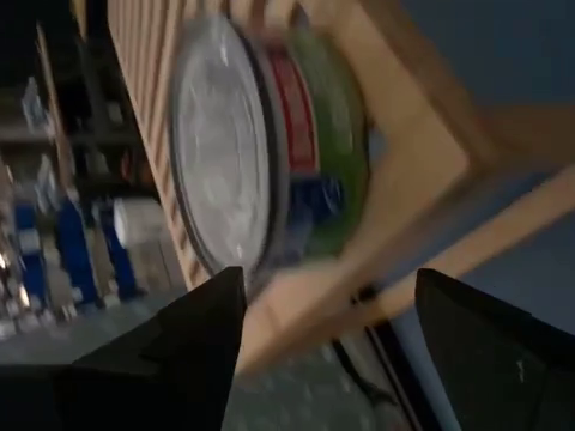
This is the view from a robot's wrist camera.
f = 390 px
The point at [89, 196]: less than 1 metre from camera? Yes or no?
No.
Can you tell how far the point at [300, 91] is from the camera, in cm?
Around 10.5 centimetres.
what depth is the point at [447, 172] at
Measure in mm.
90 millimetres, roughly.
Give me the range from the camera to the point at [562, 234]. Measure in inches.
It's roughly 8.8 inches from the lens.
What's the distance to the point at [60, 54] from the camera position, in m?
Somewhere near 3.075 metres.
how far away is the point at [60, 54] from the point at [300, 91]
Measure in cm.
Just about 366.0 centimetres.
